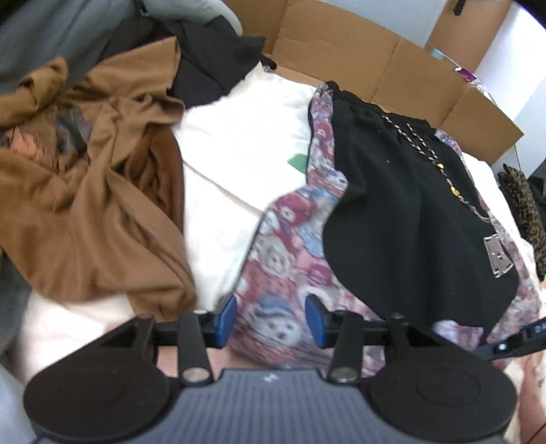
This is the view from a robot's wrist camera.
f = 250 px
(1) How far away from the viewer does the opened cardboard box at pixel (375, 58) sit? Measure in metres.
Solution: 0.499
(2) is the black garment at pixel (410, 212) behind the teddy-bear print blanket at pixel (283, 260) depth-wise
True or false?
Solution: True.
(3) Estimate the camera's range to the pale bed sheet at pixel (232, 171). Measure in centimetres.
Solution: 28.6
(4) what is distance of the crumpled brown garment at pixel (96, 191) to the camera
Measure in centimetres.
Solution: 18.6
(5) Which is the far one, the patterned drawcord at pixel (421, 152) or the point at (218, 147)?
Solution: patterned drawcord at pixel (421, 152)
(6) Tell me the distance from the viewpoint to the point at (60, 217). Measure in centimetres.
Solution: 19.2
